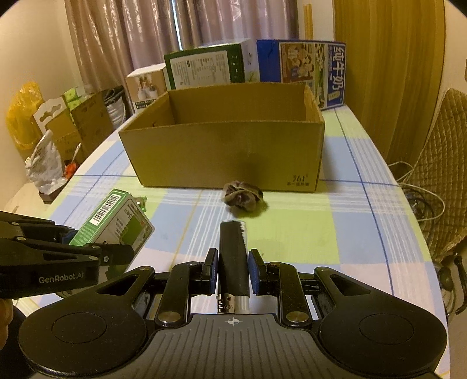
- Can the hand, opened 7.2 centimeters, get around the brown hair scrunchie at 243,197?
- Yes.
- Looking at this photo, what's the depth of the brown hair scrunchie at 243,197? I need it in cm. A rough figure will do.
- 32 centimeters.
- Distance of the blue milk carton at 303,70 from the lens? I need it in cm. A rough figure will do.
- 48 centimeters.
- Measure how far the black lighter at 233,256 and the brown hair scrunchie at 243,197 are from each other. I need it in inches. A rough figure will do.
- 7 inches.
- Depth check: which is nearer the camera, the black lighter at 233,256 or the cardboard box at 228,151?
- The black lighter.
